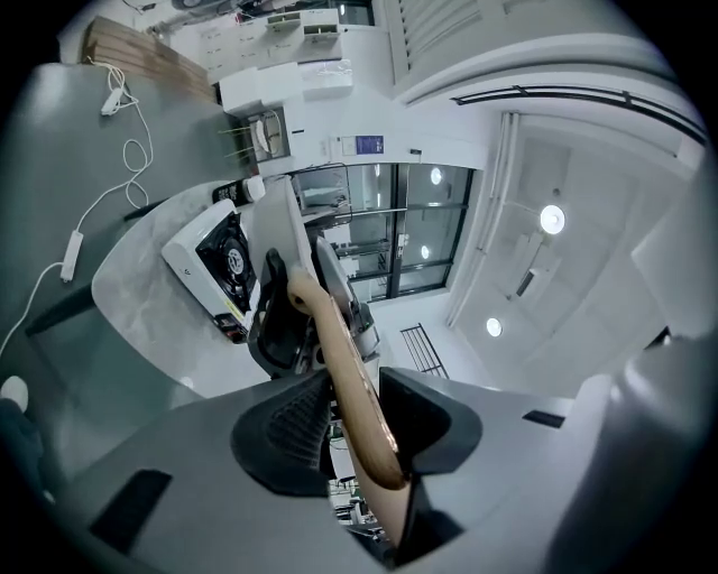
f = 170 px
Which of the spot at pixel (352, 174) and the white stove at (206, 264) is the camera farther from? The spot at pixel (352, 174).
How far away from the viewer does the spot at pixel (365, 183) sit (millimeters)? 2693mm.
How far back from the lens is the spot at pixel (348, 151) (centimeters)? 213.5cm.
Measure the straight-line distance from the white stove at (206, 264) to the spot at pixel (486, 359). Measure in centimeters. 599.9cm.
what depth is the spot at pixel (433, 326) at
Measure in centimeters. 510.8cm.
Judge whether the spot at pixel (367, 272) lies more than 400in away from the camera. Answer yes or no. No.
